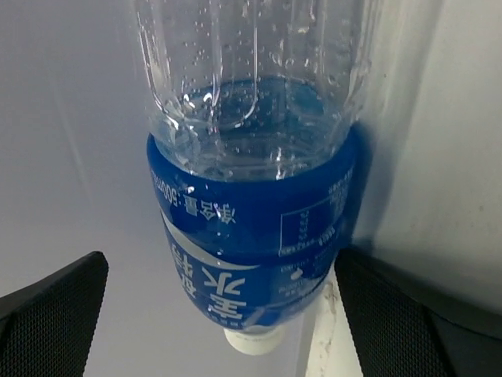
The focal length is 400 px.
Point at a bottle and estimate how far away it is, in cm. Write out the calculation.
Location: (270, 245)
Opposite edges: (148, 156), (356, 156)
Apparent span = 356 - 148 = 208 px
Physical span: about 5.8 cm
Depth = focal length * physical span / apparent span = 400 * 5.8 / 208 = 11.2 cm
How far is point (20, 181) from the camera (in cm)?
14.1
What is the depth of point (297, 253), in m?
0.113
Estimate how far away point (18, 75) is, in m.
0.120
